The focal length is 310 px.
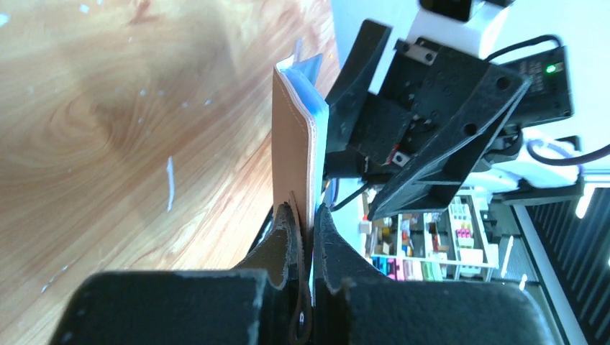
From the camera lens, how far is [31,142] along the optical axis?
0.123 metres

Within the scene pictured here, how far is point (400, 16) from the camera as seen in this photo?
63.6cm

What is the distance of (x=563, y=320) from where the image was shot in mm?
3609

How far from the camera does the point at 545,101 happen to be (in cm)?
23.9

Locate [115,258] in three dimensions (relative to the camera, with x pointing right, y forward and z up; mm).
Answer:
(-100, 158, -43)

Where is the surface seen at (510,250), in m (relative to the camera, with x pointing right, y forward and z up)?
(2.743, 4.228, -1.028)

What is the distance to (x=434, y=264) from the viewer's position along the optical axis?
170.08 inches

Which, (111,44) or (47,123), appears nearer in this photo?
(47,123)

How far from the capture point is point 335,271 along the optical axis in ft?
0.247

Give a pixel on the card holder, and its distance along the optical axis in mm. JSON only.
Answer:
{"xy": [297, 136], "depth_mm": 111}

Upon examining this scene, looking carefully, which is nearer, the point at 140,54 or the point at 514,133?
the point at 140,54

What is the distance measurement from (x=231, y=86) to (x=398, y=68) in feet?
0.453

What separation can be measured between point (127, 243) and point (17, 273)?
0.161 ft

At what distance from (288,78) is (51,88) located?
10.1 cm

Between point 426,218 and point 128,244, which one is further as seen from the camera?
point 426,218

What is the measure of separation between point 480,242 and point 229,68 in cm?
481.6

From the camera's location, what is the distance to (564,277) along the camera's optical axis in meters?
3.796

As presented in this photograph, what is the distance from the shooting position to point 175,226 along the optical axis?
0.200 m
